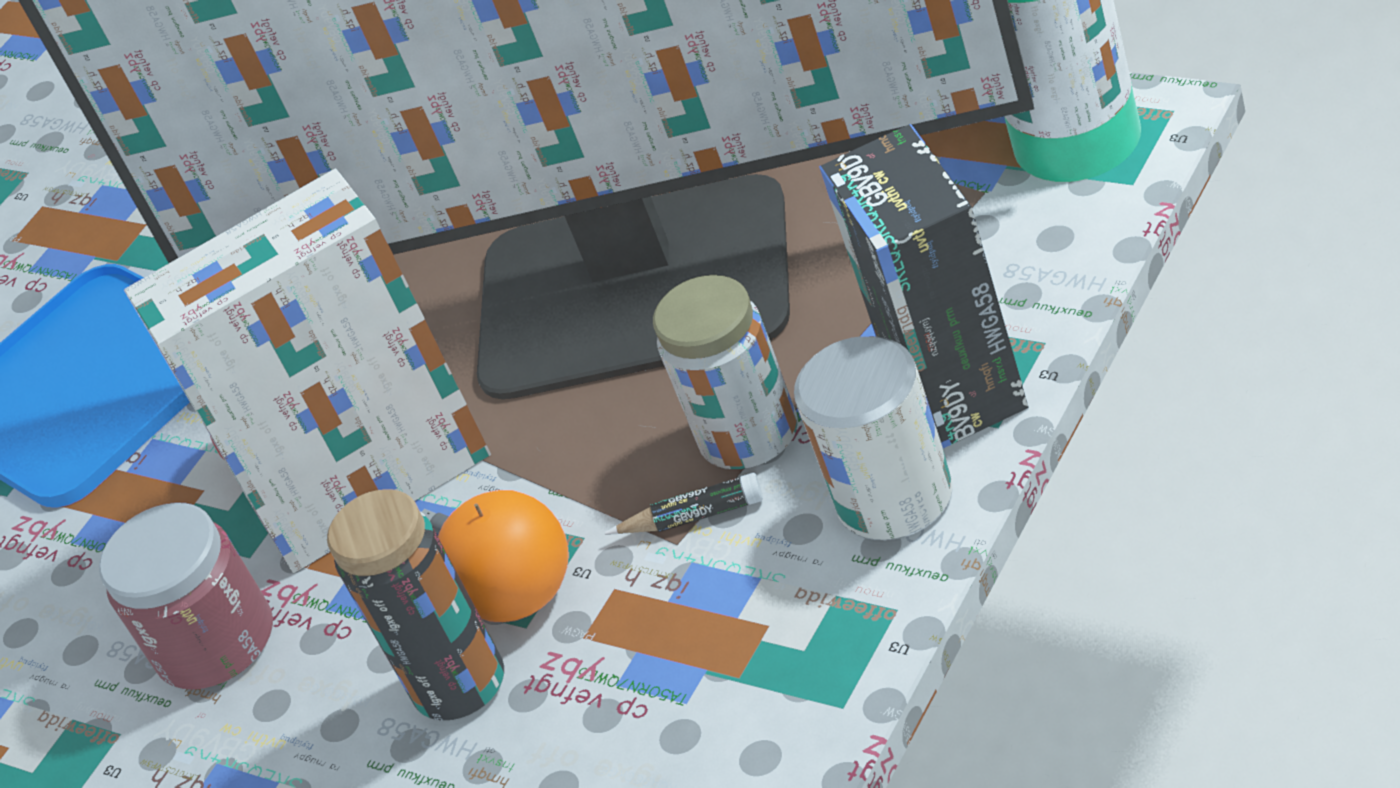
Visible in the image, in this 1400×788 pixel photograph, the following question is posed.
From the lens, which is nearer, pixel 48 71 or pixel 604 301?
pixel 604 301

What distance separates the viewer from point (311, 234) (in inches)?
65.13

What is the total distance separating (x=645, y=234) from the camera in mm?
1843

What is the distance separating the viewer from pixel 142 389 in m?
1.942

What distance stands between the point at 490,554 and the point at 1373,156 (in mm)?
1360

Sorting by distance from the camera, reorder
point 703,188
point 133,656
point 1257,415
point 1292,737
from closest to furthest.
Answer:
point 133,656
point 703,188
point 1292,737
point 1257,415

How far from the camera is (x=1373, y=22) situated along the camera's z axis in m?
2.824

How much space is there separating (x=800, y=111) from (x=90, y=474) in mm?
559

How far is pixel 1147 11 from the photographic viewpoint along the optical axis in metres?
2.941

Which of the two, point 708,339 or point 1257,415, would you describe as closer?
point 708,339

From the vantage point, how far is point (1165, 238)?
1.776 m

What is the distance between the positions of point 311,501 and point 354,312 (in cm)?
14.1

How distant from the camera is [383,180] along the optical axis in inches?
70.65

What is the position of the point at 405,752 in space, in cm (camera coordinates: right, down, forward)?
(-17.8, 21.7, 163.5)

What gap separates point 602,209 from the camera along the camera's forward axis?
1.827 meters

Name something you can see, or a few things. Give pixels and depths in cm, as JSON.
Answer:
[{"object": "jar", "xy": [724, 372], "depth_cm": 165.3}, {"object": "can", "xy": [874, 437], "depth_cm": 157.7}]

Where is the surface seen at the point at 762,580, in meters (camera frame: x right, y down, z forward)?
(0.038, 0.114, 1.651)

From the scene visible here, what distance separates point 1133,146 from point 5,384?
83.8 cm
